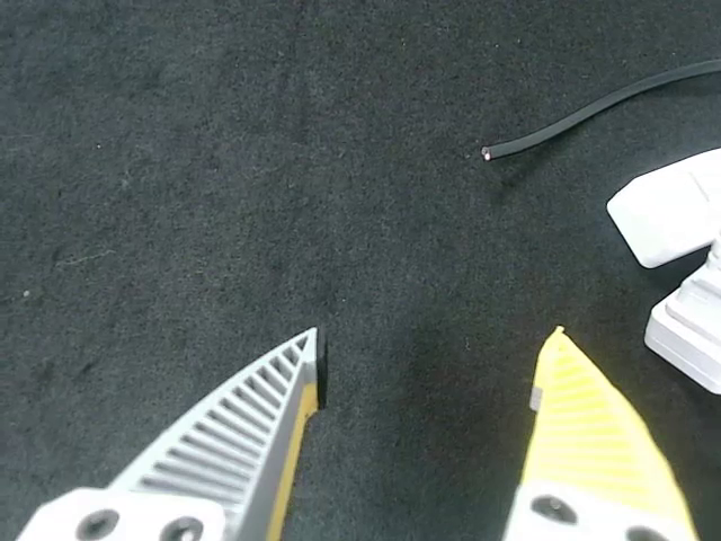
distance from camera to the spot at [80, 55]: 199 mm.
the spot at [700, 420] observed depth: 163 mm.
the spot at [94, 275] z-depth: 175 mm.
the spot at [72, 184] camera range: 184 mm.
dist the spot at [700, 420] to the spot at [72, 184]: 227 mm.
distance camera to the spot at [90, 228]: 180 mm.
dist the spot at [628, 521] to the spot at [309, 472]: 104 mm.
